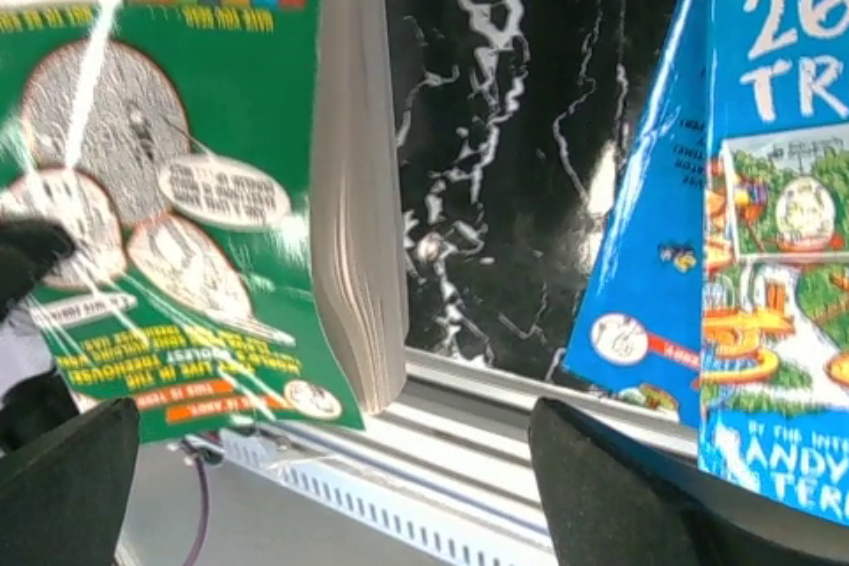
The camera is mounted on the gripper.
0.03 m forward along the gripper axis — would that still leave it short of the blue cover at (800, 286)?
=> Yes
Measure the sideways offset of the blue cover at (800, 286) from the jaws. Give it in metres.
=> right by 0.140
